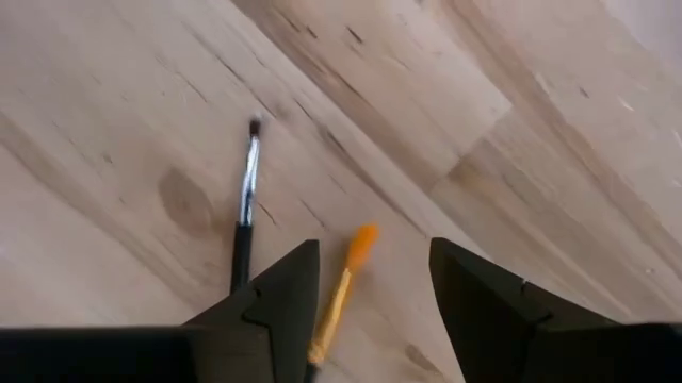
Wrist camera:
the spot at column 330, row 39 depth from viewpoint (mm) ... 121
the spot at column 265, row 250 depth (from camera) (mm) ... 131
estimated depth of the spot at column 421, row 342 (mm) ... 136
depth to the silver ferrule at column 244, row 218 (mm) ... 127
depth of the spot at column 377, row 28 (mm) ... 119
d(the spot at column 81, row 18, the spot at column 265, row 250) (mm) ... 106
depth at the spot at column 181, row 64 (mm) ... 123
